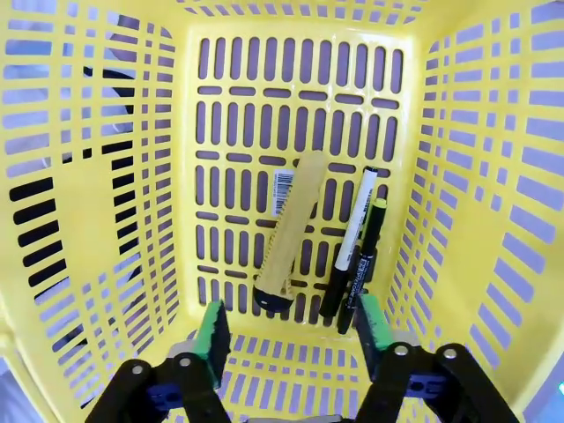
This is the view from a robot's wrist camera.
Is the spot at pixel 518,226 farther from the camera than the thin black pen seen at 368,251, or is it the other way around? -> That's the thin black pen seen at 368,251.
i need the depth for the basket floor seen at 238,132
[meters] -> I'd say 0.25 m.
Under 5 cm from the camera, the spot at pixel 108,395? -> no
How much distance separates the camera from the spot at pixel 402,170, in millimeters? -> I'd estimate 240 mm.
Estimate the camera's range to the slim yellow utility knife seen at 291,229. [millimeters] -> About 261 mm from the camera.
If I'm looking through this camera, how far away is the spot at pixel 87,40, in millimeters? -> Approximately 135 mm.
